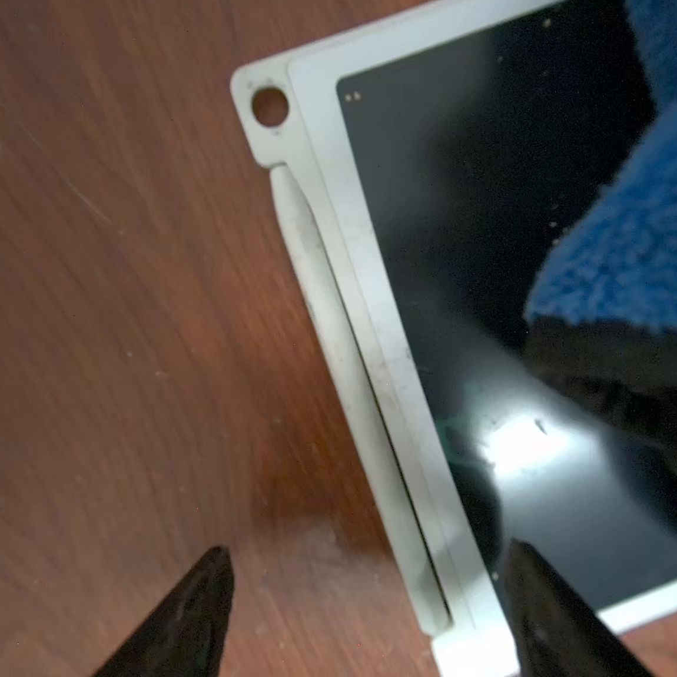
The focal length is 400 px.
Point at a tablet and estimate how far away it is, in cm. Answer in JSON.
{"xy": [470, 113], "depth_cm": 9.1}
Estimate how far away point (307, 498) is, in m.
0.11
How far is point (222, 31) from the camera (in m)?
0.09
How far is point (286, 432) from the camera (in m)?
0.10
